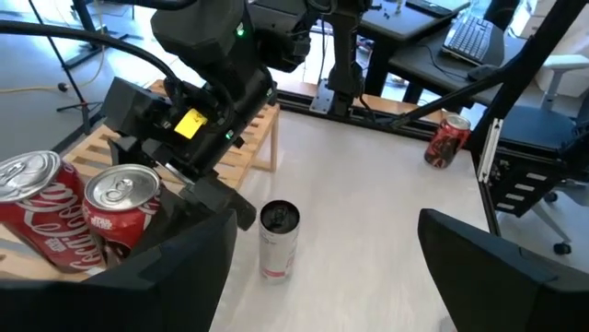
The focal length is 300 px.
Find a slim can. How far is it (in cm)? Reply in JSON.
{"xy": [279, 215], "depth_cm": 40.4}
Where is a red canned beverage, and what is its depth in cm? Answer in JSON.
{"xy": [121, 192], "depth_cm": 23.8}
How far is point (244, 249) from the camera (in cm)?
53.3
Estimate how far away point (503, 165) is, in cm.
80.0
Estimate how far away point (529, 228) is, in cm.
172.7
